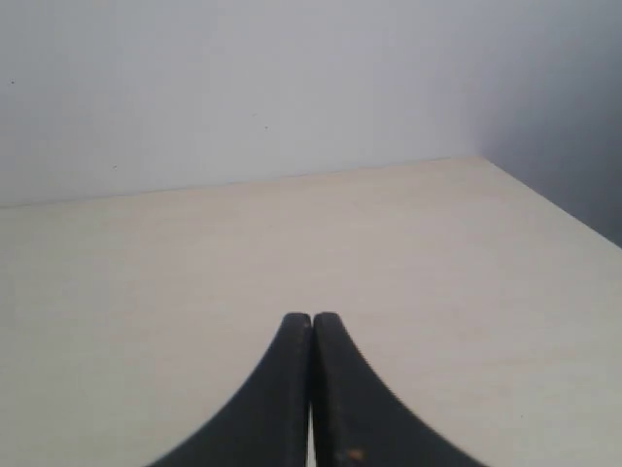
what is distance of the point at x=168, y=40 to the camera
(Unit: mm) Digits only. 578
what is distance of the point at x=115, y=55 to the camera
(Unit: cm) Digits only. 57.6
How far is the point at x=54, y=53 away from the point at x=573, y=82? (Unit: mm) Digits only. 710
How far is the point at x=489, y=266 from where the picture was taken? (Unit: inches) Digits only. 19.6
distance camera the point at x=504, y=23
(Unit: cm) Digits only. 64.8
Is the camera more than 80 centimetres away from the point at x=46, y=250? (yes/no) no
